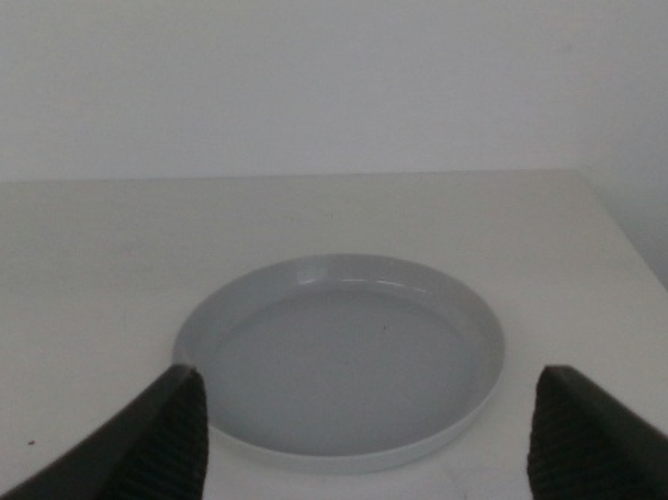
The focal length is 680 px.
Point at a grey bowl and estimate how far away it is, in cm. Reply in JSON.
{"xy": [343, 352], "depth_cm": 40.3}
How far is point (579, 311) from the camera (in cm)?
43.4
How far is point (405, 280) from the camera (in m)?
0.45
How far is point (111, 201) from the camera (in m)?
0.63
